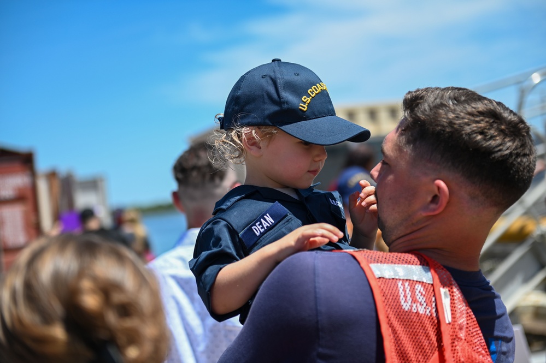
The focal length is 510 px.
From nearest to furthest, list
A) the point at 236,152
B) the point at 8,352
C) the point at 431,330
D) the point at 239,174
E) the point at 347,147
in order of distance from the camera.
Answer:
1. the point at 8,352
2. the point at 431,330
3. the point at 236,152
4. the point at 239,174
5. the point at 347,147

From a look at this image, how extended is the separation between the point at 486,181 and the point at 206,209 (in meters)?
1.99

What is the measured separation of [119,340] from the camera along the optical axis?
42.1 inches

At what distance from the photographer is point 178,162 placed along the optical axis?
331cm

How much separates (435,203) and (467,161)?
166mm

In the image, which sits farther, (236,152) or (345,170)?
(345,170)

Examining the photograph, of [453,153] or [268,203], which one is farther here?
[268,203]

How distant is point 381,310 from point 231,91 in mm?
1059

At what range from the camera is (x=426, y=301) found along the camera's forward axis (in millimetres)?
1369

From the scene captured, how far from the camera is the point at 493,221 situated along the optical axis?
5.30 ft

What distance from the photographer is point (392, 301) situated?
1.33 metres

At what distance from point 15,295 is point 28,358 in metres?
0.13

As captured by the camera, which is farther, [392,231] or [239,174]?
[239,174]

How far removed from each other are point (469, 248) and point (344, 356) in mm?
579

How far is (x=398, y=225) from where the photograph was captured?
1.68 m

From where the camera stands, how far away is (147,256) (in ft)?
26.9

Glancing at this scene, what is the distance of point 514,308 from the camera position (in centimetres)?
593

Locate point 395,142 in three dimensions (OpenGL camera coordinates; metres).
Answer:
(0.41, 0.13, -1.70)

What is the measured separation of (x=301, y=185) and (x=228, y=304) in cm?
56

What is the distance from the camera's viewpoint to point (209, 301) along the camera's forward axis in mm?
1679

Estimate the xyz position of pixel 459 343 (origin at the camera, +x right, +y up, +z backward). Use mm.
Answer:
(494, -429, -1353)

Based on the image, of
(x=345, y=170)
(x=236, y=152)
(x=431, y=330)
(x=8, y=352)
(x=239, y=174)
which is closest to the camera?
(x=8, y=352)

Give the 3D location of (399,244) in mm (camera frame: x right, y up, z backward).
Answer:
(418, -208, -1690)
